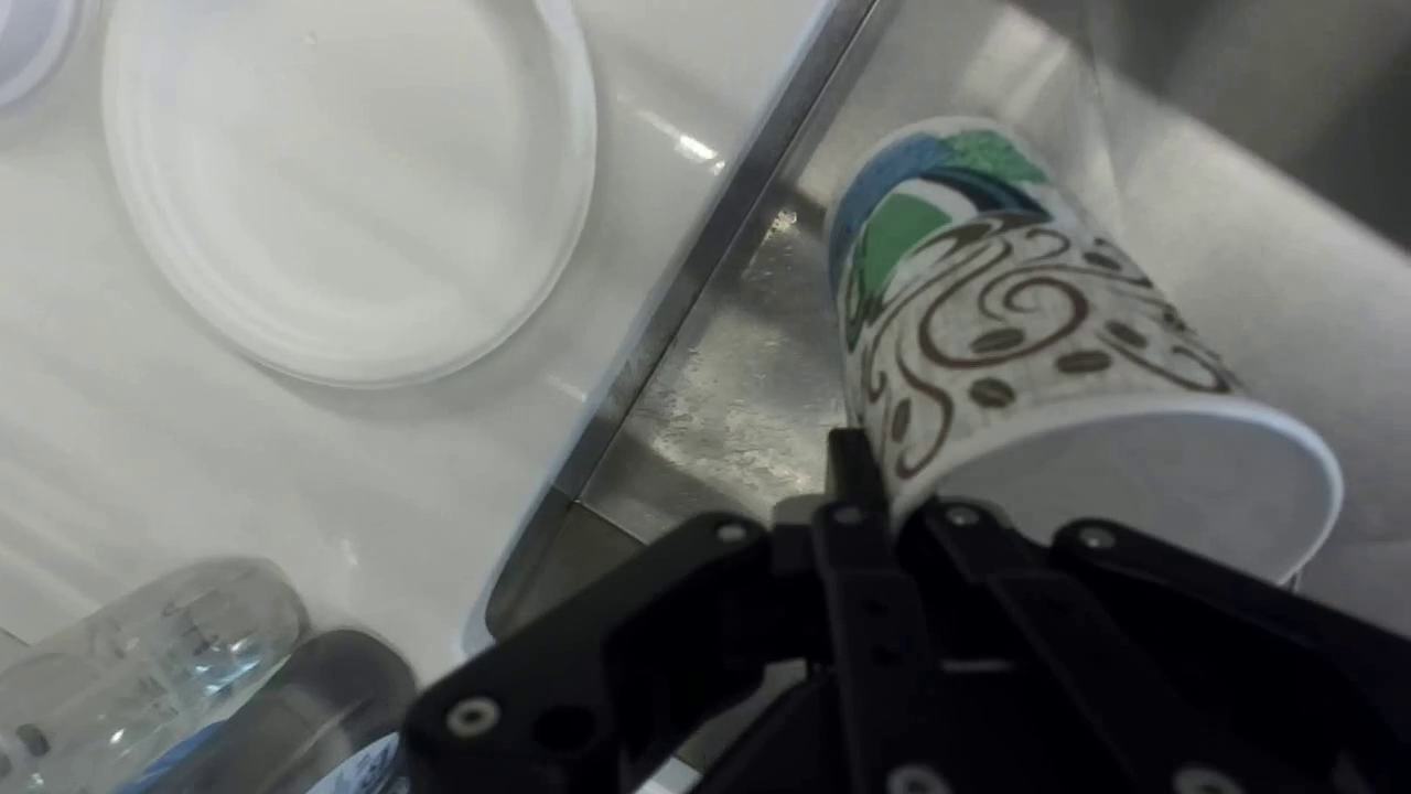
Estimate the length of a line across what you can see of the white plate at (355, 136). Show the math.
Actual size ≈ 14.4 cm
Edge pixels: (121, 193), (589, 193)
Size in pixels = 589 − 121 = 468 px
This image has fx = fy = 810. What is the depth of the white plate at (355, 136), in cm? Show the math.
Distance = focal length × actual size ÷ size in pixels = 810 × 14.4 ÷ 468 = 24.9 cm
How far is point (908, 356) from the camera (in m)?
0.14
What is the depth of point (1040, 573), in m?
0.11
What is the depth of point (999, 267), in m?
0.15
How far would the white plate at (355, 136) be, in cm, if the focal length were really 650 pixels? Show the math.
Distance = focal length × actual size ÷ size in pixels = 650 × 14.4 ÷ 468 = 20.0 cm
